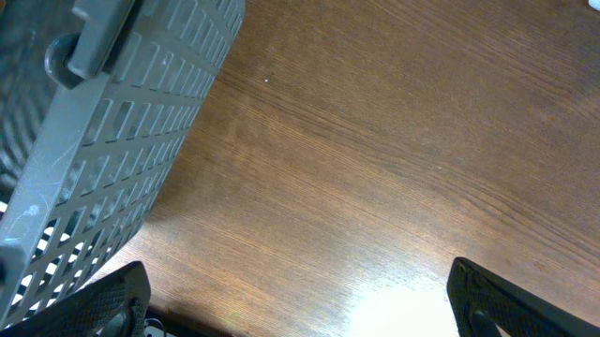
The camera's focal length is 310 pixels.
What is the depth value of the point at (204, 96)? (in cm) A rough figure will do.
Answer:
Roughly 37 cm.
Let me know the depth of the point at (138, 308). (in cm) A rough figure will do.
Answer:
9 cm, roughly.
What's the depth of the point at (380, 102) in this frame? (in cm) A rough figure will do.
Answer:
That's 38 cm.
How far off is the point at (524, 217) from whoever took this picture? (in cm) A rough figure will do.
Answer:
Somewhere near 40 cm.
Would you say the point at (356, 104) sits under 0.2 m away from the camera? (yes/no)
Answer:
no
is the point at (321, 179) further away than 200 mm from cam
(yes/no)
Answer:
yes
